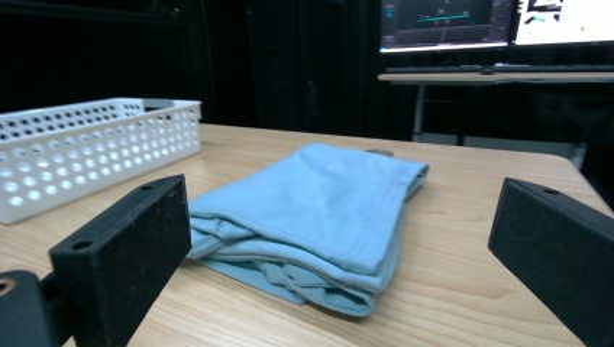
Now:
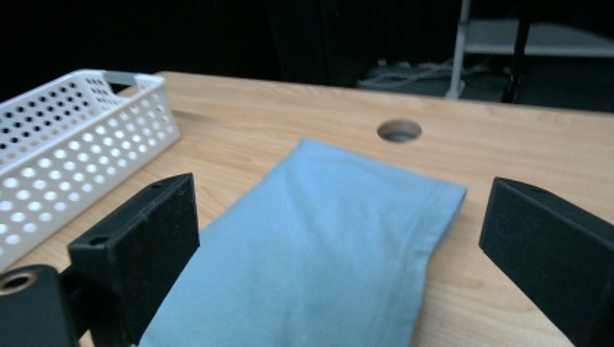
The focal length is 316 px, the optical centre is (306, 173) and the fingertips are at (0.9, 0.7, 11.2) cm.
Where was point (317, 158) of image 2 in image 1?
[321, 151]
